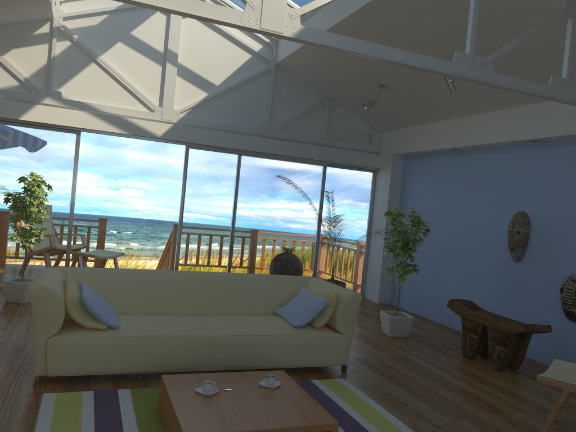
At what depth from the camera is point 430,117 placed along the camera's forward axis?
250 inches

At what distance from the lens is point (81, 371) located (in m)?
3.25

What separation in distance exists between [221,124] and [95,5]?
6.73 ft

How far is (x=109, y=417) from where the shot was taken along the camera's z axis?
2.84 m

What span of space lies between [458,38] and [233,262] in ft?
13.0

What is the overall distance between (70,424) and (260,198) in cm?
453

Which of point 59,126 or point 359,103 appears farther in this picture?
point 359,103

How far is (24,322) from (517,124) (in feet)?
17.1

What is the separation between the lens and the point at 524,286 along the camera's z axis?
5175mm

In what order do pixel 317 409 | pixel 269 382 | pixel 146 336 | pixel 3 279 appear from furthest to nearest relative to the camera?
1. pixel 3 279
2. pixel 146 336
3. pixel 269 382
4. pixel 317 409

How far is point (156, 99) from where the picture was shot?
639cm

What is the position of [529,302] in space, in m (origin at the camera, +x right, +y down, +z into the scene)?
(2.47, 0.88, 5.10)

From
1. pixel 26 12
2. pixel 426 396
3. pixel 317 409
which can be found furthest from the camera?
pixel 26 12

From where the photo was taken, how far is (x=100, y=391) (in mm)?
3174

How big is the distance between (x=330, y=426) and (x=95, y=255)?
4861 millimetres

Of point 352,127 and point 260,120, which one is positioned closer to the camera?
point 260,120

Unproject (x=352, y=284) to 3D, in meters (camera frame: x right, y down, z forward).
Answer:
(0.99, 1.05, 7.63)

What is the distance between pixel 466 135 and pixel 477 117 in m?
0.24

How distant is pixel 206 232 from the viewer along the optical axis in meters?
6.69

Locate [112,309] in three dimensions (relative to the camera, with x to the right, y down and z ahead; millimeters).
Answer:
(-1250, 668, 3560)

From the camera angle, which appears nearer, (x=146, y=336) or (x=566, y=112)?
(x=146, y=336)

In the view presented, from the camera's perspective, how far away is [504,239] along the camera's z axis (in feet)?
17.9

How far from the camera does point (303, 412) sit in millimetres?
2664
